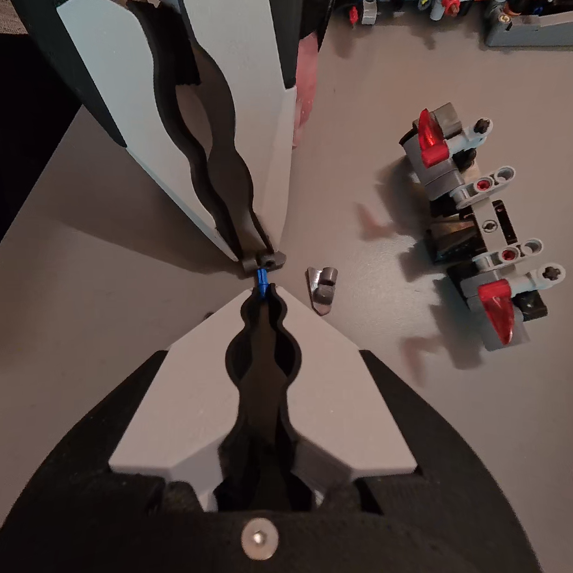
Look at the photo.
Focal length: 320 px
[request] Who's farther from the camera here, pixel (334, 517) or pixel (545, 75)?
[reply] Pixel (545, 75) is deeper.
[request] Say which is nearer to the lens: pixel (121, 386) or pixel (550, 186).
[reply] Pixel (121, 386) is in front.
[request] Am I right that pixel (173, 69) is closer to the camera than pixel (24, 71), or not? (Y/N)
[reply] Y
[request] Report the point-to-point distance between pixel (173, 69) and pixel (290, 442).
[reply] Estimated: 5.2 inches.
[request] Depth reading at pixel (290, 442)?
[reply] Approximately 2.7 inches.
[request] Between pixel (24, 71) and pixel (121, 386), what's the distance?
[reply] The distance is about 13.3 inches.
